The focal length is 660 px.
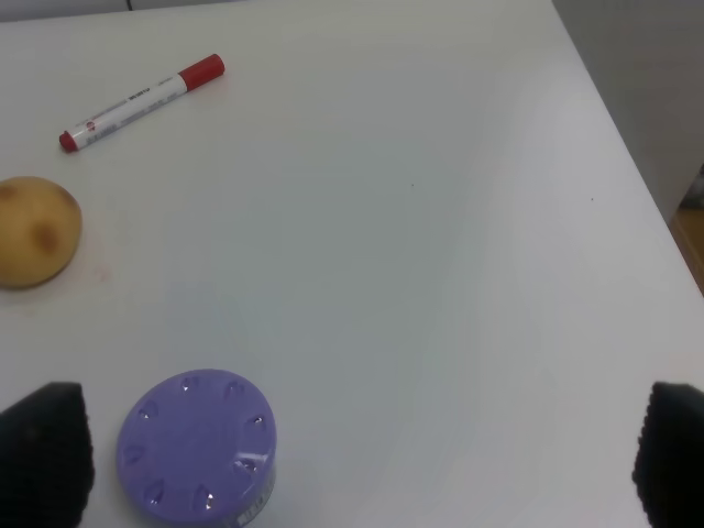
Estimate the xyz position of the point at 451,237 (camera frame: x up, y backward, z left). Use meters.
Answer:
(0.022, -0.461, -0.071)

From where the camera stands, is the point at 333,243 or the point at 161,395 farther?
the point at 333,243

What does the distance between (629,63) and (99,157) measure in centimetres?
63.9

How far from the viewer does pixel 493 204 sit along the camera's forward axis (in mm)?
478

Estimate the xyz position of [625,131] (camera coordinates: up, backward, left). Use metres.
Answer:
(0.189, -0.925, -0.381)

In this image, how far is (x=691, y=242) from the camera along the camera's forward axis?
1305 mm

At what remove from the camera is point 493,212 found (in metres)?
0.474

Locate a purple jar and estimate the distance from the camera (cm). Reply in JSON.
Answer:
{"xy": [199, 446], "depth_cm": 32.0}

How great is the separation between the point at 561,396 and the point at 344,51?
1.163ft

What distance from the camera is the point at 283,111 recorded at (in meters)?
0.541

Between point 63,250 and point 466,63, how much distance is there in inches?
14.17

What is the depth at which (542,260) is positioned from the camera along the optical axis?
44.8cm

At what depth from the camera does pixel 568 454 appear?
1.211ft

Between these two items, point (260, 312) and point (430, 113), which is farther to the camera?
point (430, 113)

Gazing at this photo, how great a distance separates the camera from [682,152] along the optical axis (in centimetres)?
97.4

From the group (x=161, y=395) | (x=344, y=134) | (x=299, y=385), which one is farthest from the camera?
(x=344, y=134)

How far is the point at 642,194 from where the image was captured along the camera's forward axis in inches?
18.95

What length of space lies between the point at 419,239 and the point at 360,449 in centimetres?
15.6
